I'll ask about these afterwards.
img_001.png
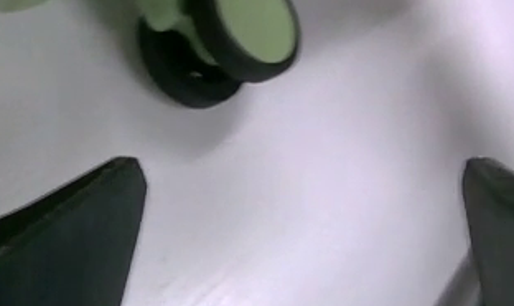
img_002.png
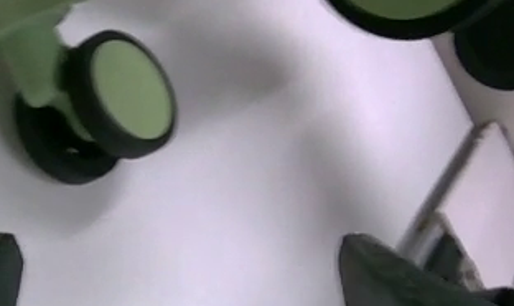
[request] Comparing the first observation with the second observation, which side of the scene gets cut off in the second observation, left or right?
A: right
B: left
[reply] B
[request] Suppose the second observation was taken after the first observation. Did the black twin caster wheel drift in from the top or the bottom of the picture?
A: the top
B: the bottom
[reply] A
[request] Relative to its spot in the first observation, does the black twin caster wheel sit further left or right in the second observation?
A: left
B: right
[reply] A
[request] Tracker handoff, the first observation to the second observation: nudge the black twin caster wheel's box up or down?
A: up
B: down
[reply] B
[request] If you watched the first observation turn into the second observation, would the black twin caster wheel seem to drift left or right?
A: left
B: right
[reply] A
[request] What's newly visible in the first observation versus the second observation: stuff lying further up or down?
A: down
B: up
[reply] A
